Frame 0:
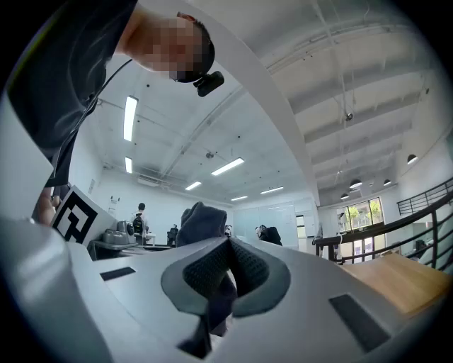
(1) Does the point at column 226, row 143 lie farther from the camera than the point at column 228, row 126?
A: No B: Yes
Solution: B
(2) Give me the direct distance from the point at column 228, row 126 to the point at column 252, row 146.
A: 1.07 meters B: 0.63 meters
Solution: A
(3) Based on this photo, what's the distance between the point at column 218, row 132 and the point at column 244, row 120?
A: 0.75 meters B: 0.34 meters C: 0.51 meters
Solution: A
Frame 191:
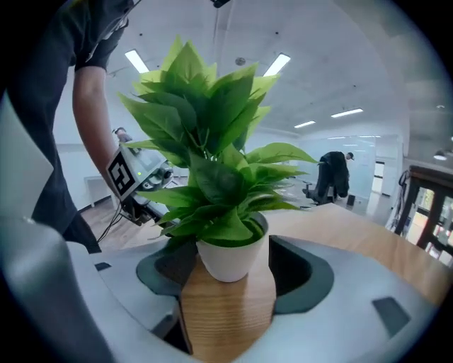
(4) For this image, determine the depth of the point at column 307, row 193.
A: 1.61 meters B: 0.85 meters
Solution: A
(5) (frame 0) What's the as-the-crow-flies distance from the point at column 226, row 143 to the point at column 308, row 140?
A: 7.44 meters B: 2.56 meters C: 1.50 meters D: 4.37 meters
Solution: B
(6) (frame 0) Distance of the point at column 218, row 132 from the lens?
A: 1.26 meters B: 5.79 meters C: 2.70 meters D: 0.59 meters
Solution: C
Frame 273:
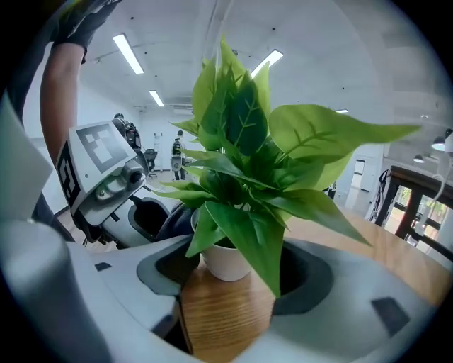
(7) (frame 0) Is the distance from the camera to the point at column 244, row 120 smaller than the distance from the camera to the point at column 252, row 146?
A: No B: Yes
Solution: B
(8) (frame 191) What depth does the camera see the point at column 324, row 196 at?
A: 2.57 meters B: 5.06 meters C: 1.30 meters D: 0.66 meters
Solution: C
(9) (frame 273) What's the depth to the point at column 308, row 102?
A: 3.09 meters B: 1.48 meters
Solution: A
